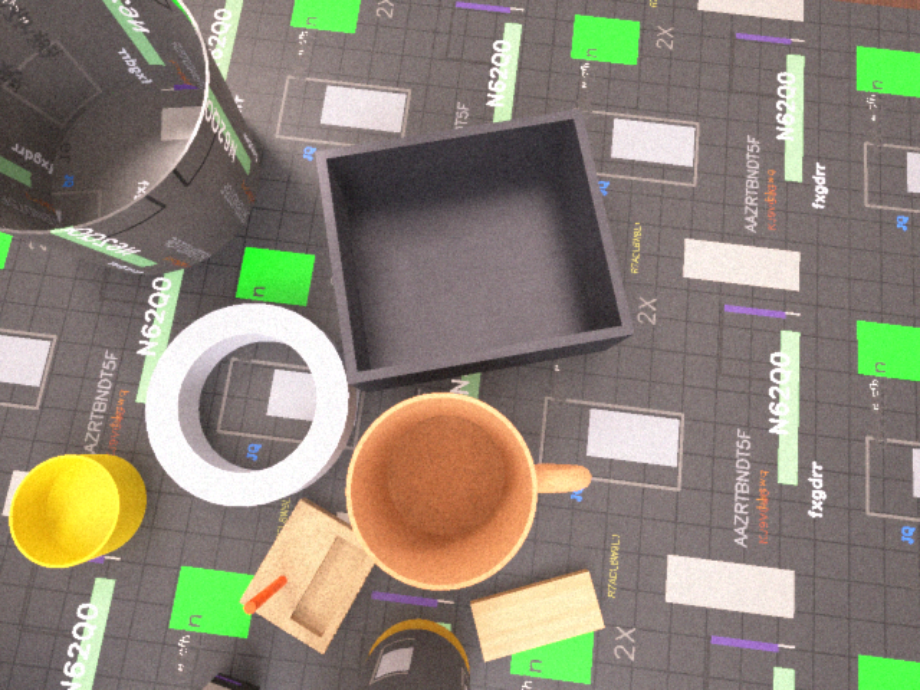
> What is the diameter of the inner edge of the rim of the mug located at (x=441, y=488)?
7.6 centimeters
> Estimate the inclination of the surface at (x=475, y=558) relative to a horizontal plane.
87 degrees
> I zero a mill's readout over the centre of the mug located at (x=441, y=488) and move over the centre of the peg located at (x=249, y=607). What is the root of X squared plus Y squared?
10.5 centimeters
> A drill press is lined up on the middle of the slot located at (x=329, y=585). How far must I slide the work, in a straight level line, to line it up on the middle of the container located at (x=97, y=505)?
14.3 centimeters
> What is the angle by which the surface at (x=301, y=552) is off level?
0 degrees
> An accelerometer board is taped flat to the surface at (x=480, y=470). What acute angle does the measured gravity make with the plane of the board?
90 degrees
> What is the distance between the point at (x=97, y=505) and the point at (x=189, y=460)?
6.9 centimeters
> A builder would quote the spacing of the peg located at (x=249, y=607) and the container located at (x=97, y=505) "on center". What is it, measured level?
11.7 centimeters
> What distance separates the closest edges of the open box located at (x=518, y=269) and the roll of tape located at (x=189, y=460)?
0.6 centimeters
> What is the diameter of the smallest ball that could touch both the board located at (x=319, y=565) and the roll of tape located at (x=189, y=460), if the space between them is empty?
0.5 centimeters
